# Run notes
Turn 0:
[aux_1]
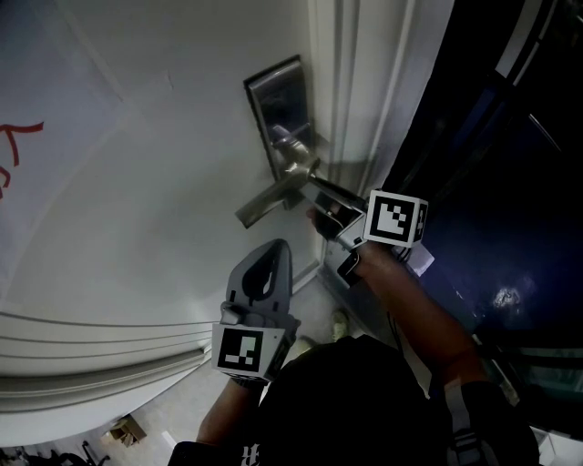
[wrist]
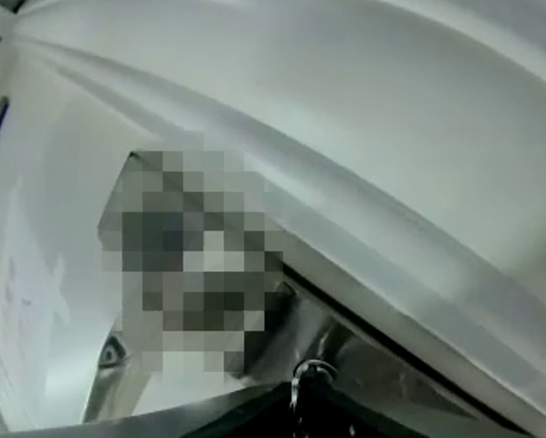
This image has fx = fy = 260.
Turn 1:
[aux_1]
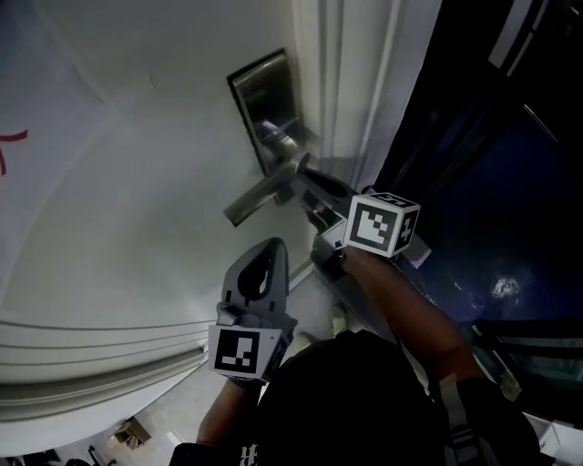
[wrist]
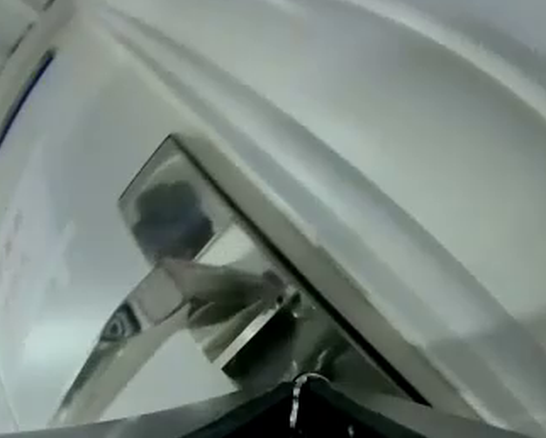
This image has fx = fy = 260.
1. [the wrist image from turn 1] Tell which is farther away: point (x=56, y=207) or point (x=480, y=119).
Point (x=56, y=207)
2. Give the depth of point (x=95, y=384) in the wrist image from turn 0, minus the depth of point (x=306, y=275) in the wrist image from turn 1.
-0.045 meters
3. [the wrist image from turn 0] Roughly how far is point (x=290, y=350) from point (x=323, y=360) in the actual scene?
0.016 meters
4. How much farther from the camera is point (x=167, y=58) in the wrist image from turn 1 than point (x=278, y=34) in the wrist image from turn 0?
0.078 meters
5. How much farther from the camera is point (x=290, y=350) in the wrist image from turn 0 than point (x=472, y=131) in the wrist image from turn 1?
0.036 meters
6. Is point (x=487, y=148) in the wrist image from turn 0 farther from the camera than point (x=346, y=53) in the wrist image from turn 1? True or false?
False
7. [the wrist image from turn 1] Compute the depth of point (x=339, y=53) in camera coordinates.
0.103 meters
